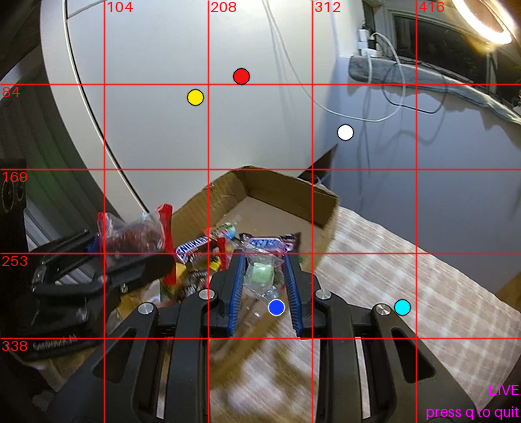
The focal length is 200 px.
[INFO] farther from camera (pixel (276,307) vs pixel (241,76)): pixel (241,76)
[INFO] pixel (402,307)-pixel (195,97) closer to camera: pixel (402,307)
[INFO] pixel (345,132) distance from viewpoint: 24.4 in
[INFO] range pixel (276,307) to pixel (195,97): 11.9 in
